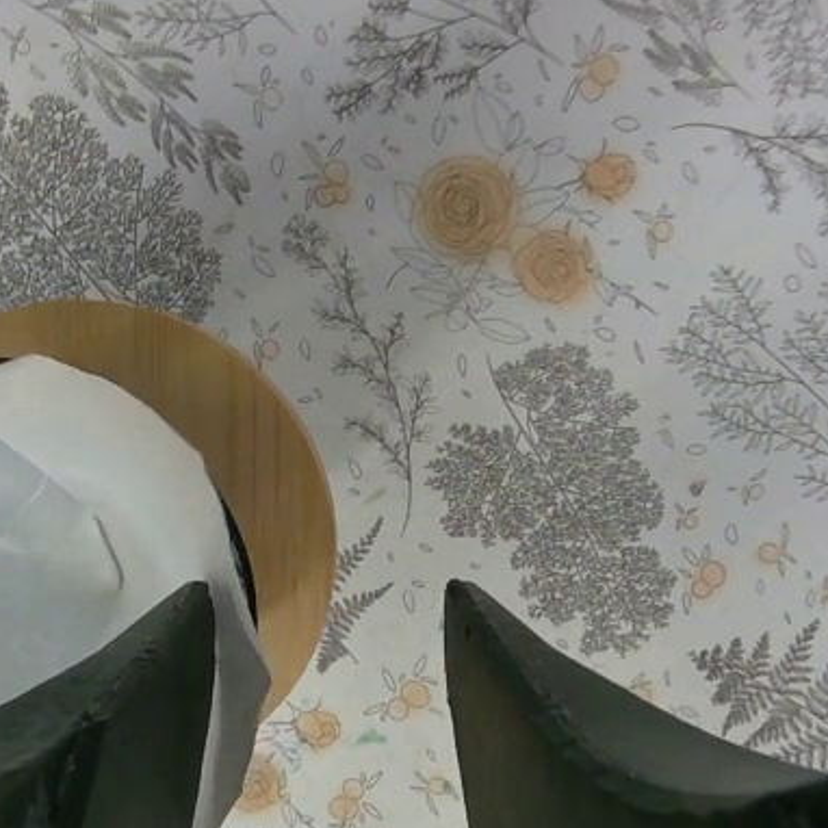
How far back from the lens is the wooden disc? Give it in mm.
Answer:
198
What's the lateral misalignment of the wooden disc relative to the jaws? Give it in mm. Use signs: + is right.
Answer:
-27
